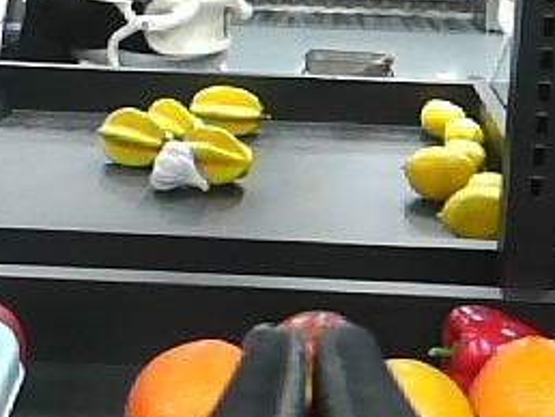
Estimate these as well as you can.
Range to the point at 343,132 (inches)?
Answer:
That's 61.7 in.
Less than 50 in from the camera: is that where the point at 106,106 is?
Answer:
No.
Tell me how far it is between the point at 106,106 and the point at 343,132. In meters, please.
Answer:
About 0.363 m, straight-line.
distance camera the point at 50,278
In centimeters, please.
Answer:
Looks like 82.6 cm.
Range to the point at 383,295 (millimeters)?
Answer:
Depth: 821 mm.
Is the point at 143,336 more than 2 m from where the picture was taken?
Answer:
No.
